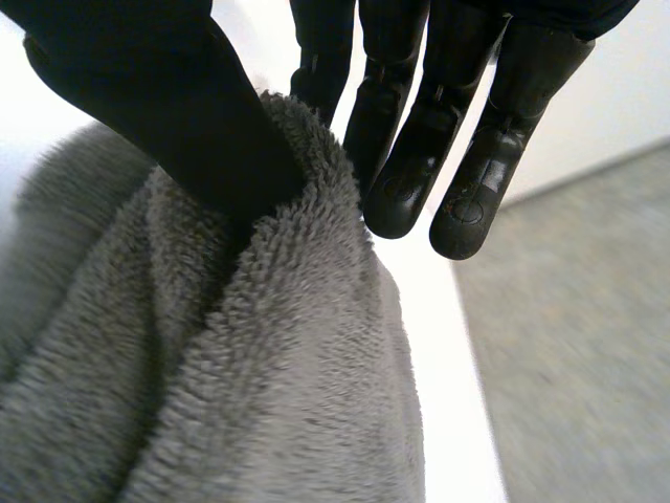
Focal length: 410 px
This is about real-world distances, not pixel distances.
The spot at pixel <478, 398> and the spot at pixel <618, 286> are 0.28 metres apart.
The spot at pixel <540, 320> and the spot at pixel <530, 379> are 0.10 metres apart.
The spot at pixel <628, 220> and the spot at pixel <592, 458> are 0.39 metres apart.
